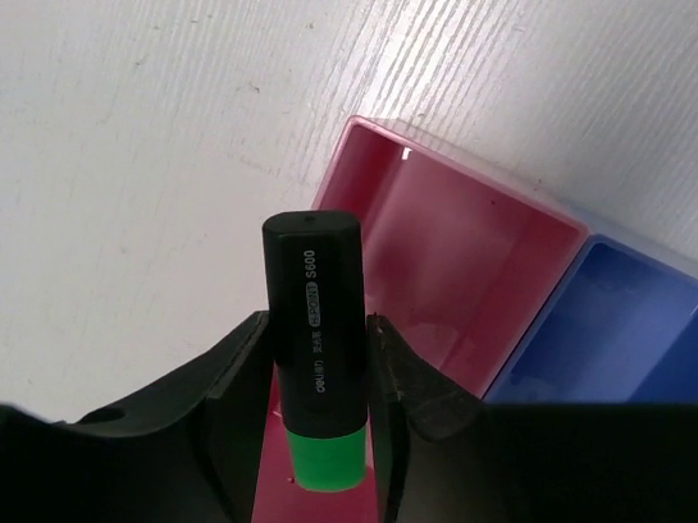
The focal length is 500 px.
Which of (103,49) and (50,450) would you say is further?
(103,49)

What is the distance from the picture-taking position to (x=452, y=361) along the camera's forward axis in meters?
0.225

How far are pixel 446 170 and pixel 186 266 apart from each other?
13.7cm

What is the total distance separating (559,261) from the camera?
14.2 centimetres

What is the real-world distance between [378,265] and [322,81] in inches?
3.26

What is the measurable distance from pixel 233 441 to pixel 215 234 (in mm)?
157

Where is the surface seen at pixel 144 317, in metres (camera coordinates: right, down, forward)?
(-0.111, 0.030, 0.268)

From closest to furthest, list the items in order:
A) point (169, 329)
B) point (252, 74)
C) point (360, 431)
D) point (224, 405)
point (224, 405) → point (360, 431) → point (252, 74) → point (169, 329)

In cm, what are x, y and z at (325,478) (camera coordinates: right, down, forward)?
(-0.7, 6.4, 14.6)

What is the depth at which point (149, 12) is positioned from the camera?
223 mm

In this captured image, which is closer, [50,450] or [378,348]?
[50,450]

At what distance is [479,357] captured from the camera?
0.200 m

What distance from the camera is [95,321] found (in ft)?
0.908

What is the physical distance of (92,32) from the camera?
23.2 centimetres

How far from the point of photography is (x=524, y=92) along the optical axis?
7.76 inches

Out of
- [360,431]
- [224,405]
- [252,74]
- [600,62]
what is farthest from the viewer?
[252,74]

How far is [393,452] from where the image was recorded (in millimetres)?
83

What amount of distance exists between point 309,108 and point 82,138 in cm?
12.0

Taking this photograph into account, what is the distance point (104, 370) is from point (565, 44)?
11.08 inches

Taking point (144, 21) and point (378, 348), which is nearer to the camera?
point (378, 348)

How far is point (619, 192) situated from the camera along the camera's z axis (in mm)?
199

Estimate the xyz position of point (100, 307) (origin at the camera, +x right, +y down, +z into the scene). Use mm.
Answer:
(-138, 25, 273)

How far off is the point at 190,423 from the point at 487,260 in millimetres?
163
